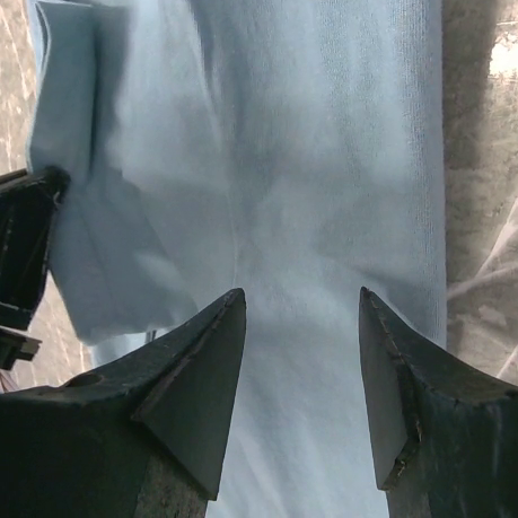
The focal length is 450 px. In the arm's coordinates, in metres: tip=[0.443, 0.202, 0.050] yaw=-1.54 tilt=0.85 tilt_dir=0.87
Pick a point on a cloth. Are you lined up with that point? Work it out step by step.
Cloth: pixel (243, 125)
Where the gripper would land if it went straight down: (348, 275)
Offset right in the image ≈ -0.050 m
Offset up in the image ≈ 0.053 m
Image right, in the arm's axes = (cos(yaw), sin(yaw)) = (cos(-1.54), sin(-1.54)) = (0.031, -1.000)
Image up, in the arm's axes = (-sin(yaw), cos(yaw)) = (1.000, 0.031)
Move = offset right · image right + offset up · image up = -0.050 · (0.031, -1.000) + 0.053 · (1.000, 0.031) = (0.051, 0.052) m
Goal = tip + move = (0.443, 0.202) + (0.051, 0.052) = (0.494, 0.254) m
Distance to move = √(0.051² + 0.052²) = 0.073 m
Lined up (within 0.02 m)? 0.073 ≥ 0.02, so no
